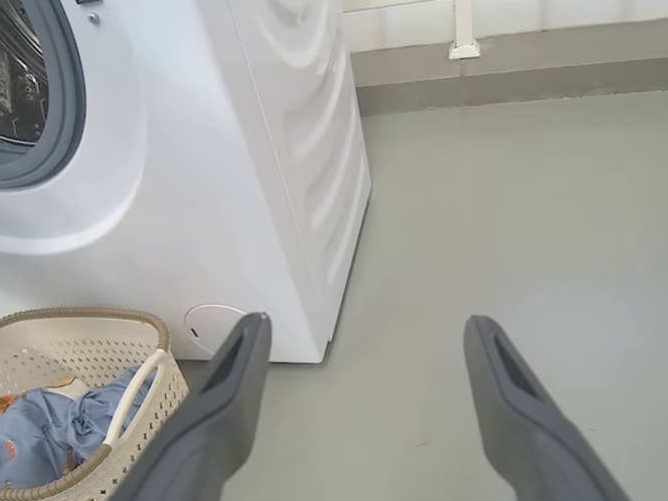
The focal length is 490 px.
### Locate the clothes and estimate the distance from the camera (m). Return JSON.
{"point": [33, 432], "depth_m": 0.520}

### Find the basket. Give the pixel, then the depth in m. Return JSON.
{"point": [13, 360], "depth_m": 0.634}

